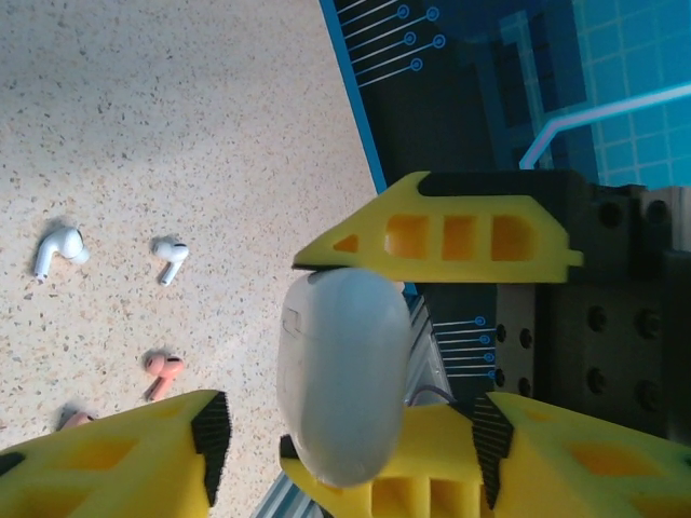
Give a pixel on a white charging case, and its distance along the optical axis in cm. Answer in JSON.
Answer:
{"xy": [346, 378], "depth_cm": 7.7}

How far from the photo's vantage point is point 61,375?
231 millimetres

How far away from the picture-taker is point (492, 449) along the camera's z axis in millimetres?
77

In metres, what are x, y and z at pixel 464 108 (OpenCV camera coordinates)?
(0.173, -0.217, 0.606)

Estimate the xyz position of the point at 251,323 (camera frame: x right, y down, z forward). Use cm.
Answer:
(-8.2, 5.6, 36.6)

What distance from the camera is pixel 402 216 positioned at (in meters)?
0.101

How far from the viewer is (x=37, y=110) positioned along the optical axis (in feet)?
0.787

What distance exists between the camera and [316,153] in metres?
0.504

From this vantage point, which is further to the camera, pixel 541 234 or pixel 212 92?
pixel 212 92

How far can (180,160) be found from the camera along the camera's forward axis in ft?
1.067

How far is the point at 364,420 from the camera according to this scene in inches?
3.08

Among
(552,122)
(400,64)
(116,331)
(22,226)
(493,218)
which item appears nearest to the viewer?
(493,218)

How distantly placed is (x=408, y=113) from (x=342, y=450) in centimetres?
62.7

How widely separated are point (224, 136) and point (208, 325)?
166 millimetres

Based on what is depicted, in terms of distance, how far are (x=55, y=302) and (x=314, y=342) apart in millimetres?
221

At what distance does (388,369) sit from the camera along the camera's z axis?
0.264 ft
